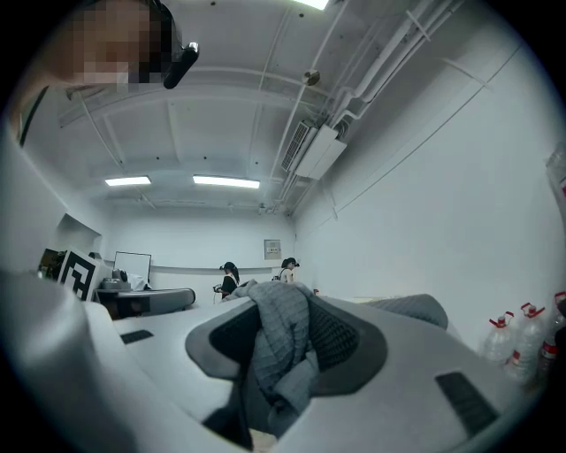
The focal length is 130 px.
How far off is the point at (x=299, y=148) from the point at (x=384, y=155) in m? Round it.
approximately 1.2m
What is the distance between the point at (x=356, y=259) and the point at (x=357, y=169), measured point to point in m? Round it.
approximately 1.4m
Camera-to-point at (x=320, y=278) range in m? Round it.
approximately 2.7m
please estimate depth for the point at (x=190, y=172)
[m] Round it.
approximately 2.4m
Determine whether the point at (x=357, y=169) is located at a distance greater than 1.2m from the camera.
yes
